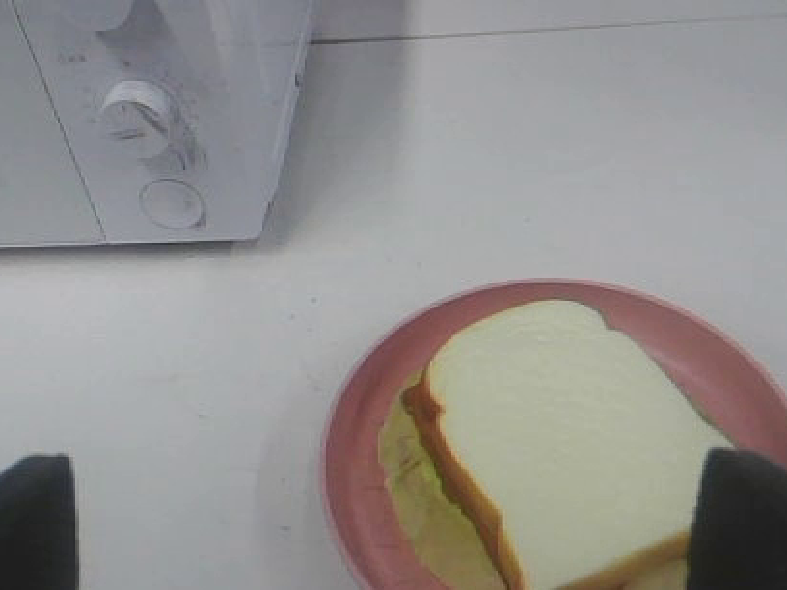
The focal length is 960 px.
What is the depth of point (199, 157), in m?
0.52
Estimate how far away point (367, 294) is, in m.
0.54
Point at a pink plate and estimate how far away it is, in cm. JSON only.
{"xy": [716, 375], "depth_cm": 45.8}
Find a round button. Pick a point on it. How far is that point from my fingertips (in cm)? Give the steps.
Where the fingertips would meet: at (385, 520), depth ~ 12.0 cm
Round button: at (172, 203), depth ~ 54.2 cm
Forward = object depth - fingertip depth = 54.2 - 12.0 = 42.2 cm
Right of the fingertips ~ -11.9 cm
Down from the fingertips ~ -6.9 cm
Straight-line distance = sqrt(forward**2 + right**2 + down**2) = sqrt(42.2**2 + (-11.9)**2 + (-6.9)**2) = 44.4 cm
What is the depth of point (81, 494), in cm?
46.4
